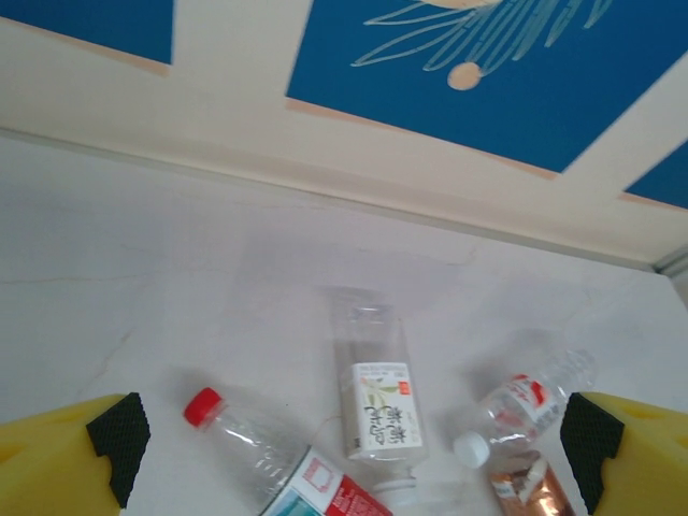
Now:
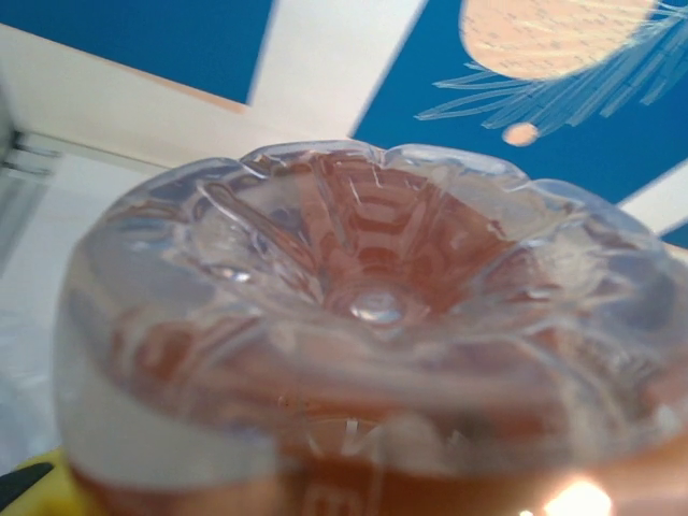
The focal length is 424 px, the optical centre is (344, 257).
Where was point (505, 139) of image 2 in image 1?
[450, 83]
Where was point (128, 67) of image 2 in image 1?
[31, 26]
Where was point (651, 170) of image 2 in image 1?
[606, 108]
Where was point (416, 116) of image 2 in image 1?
[353, 64]
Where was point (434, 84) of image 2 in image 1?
[366, 23]
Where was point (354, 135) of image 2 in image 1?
[288, 92]
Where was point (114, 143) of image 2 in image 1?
[34, 124]
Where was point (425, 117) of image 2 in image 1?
[362, 64]
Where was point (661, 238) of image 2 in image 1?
[627, 190]
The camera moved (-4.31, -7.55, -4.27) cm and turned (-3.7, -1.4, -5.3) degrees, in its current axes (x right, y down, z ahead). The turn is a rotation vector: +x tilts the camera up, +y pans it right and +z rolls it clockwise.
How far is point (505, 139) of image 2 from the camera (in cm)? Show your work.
Match in image 1: (450, 83)
Lens distortion: small
Without the rotation = (450, 83) rotated by (3.7, 1.4, 5.3) degrees = (482, 60)
Disparity in y = 60 − 139 = -79 px
Pixels from centre = 60 − 257 = -197 px
Depth = (focal length × move down − pixels from centre × move ahead) ÷ disparity = (424 × (-7.55) − (-197) × (-4.27)) ÷ (-79) = (-3201.2 − 841.19) ÷ (-79) = -4042.39 ÷ (-79) = 51.2 cm
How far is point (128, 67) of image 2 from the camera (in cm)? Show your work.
Match in image 1: (31, 26)
Lens distortion: small
Without the rotation = (31, 26) rotated by (3.7, 1.4, 5.3) degrees = (59, -35)
Disparity in y = -35 − 67 = -102 px
Pixels from centre = -35 − 257 = -292 px
Depth = (focal length × move down − pixels from centre × move ahead) ÷ disparity = (424 × (-7.55) − (-292) × (-4.27)) ÷ (-102) = (-3201.2 − 1246.84) ÷ (-102) = -4448.04 ÷ (-102) = 43.6 cm
